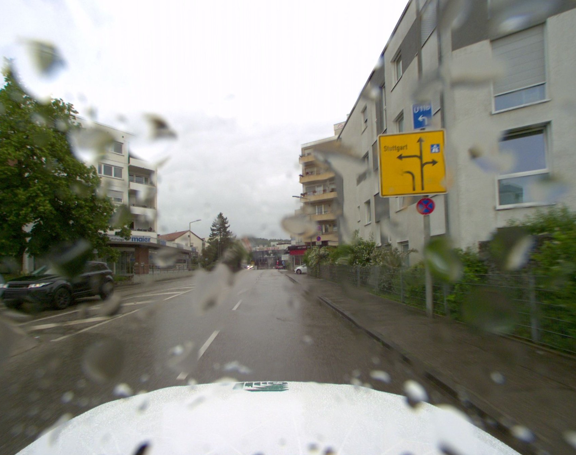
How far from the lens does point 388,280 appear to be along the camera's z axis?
38.5 feet

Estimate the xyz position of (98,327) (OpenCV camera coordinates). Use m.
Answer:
(-4.45, 2.31, 7.08)

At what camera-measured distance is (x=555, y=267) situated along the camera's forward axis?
4.92 metres

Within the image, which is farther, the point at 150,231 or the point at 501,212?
the point at 150,231

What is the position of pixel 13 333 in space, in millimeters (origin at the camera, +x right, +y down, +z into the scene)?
(-5279, 1994, 5618)

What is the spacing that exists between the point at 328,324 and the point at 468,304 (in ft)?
9.69

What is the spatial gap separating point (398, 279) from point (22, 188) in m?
20.6

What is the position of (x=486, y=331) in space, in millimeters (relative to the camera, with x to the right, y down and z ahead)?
(3569, 1906, 6230)

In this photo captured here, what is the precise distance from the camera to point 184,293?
1472 centimetres

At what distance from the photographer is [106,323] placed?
7.54 meters

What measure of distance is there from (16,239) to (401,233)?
2130 centimetres

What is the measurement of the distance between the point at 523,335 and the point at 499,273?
71.9 inches

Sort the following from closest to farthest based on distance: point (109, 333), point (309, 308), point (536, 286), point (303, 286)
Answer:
point (536, 286) < point (109, 333) < point (309, 308) < point (303, 286)

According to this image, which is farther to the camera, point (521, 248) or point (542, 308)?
point (521, 248)

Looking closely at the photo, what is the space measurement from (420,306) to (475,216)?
3653 millimetres

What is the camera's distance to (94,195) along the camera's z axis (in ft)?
67.1

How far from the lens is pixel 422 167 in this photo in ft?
26.8

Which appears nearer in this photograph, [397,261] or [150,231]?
[397,261]

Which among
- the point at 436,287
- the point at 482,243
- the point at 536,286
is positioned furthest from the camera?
the point at 436,287

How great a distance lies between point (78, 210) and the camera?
19340 mm

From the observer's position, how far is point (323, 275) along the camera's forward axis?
25455mm

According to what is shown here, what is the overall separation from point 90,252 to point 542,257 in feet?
87.1

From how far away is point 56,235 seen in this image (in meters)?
19.7
